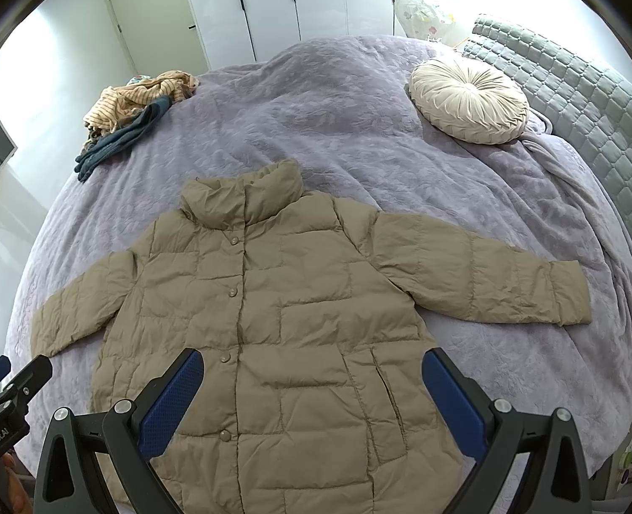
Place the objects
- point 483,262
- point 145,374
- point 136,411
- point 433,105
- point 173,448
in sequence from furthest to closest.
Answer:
point 433,105, point 483,262, point 145,374, point 173,448, point 136,411

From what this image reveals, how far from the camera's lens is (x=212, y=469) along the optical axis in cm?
20.8

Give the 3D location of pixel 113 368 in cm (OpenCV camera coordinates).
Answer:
(-32.3, 16.9, 29.0)

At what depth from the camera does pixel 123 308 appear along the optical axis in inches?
13.91

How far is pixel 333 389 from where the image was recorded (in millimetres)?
269

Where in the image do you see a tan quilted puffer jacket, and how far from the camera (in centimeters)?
[277, 318], 33.8 centimeters

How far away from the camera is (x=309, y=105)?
0.60m

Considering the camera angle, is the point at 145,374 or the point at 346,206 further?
the point at 346,206

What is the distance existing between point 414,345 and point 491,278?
17.8 cm

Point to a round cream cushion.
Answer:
(470, 102)

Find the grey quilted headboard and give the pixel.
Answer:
[571, 87]

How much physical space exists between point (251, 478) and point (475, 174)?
2.285ft

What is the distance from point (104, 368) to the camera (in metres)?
0.29

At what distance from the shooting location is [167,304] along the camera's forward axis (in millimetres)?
360

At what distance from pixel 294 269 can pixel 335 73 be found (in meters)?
0.59

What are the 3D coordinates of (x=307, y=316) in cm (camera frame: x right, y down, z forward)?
(-1.1, 7.8, 33.5)

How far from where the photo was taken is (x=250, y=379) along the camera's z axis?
0.28 meters

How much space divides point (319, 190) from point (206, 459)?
0.49 metres

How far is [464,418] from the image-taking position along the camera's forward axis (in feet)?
0.21

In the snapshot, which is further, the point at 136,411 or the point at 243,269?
the point at 243,269
